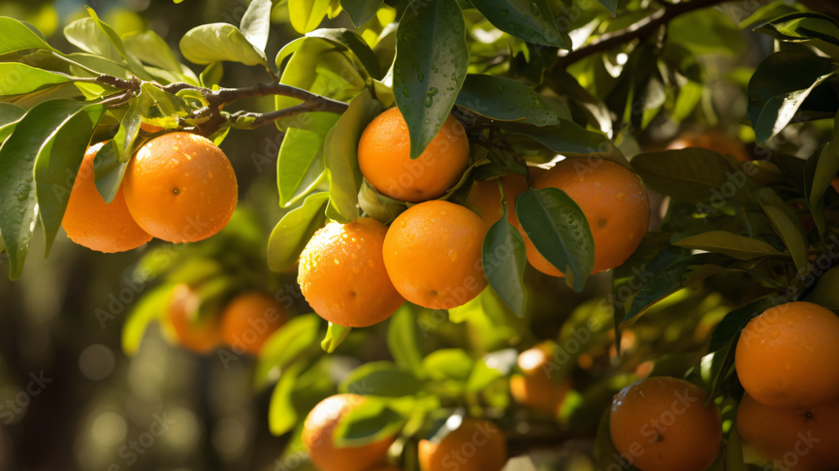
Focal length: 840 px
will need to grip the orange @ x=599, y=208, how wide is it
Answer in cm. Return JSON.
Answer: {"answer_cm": 7.3}
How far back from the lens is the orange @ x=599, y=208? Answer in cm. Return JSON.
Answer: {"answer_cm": 52.9}
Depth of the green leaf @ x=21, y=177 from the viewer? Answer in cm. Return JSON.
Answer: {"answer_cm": 49.2}
